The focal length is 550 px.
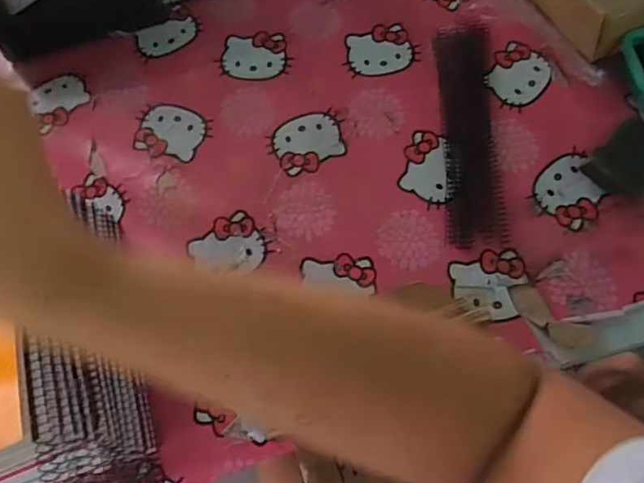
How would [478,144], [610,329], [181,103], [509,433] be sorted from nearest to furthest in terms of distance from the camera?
[509,433] → [610,329] → [478,144] → [181,103]

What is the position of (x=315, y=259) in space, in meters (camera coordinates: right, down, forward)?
(-0.006, 0.018, 0.572)

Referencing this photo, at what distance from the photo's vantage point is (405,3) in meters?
0.67

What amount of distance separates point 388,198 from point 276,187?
0.12 m

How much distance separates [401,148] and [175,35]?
32.2cm

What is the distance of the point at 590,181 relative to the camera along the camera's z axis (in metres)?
0.55

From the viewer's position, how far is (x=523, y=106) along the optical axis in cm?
59.9

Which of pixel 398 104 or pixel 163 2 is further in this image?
pixel 163 2

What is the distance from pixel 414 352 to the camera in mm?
245

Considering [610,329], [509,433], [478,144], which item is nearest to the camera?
[509,433]

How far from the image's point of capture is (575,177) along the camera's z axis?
22.04 inches

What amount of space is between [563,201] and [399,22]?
0.29m

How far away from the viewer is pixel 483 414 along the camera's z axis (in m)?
0.24

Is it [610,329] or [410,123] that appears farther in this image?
[410,123]

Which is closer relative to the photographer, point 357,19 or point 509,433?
point 509,433

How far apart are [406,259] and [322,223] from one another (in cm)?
9.6

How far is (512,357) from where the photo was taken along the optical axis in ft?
0.84

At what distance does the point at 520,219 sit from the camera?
0.56 meters

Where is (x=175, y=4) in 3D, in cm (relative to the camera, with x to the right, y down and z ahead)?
(-18.4, -29.9, 70.8)

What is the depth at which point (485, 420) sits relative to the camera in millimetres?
241

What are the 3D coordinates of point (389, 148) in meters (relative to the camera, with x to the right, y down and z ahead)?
(0.075, -0.102, 0.605)

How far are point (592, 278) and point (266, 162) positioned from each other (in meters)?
0.36

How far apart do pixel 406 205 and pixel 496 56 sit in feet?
0.70
